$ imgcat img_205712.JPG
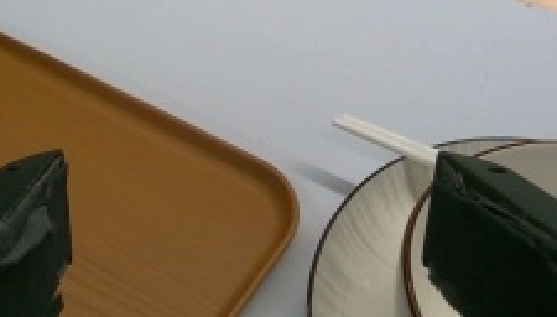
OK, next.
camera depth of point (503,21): 37.6 cm
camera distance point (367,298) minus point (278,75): -11.7 cm
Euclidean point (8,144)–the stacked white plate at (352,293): 19.6 cm
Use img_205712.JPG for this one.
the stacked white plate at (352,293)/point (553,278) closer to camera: point (553,278)
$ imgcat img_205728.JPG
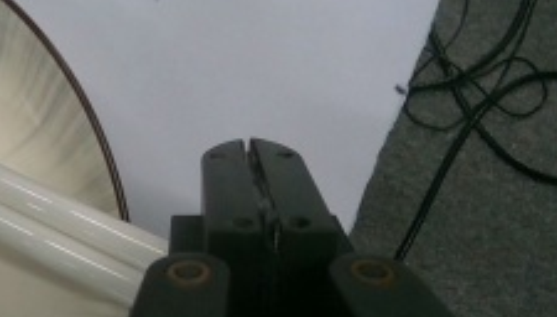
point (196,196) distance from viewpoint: 14.5 cm
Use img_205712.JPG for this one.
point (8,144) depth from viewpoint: 27.7 cm
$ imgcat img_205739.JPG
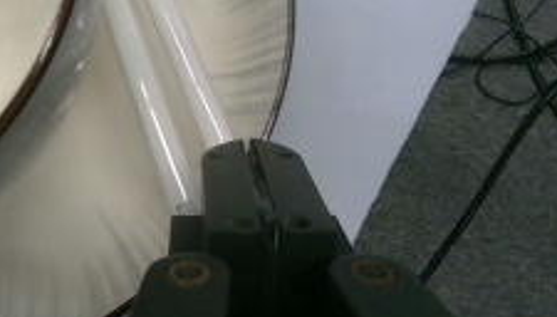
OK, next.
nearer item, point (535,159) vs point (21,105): point (21,105)
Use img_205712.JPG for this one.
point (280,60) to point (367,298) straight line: 17.3 cm
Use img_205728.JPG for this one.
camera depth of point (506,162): 90.7 cm
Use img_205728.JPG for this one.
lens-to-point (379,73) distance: 16.4 cm
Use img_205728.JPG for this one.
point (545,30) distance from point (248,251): 102.0 cm
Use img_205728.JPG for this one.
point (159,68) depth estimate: 15.0 cm
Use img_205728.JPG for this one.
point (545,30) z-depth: 96.7 cm
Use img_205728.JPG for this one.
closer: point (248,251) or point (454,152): point (248,251)
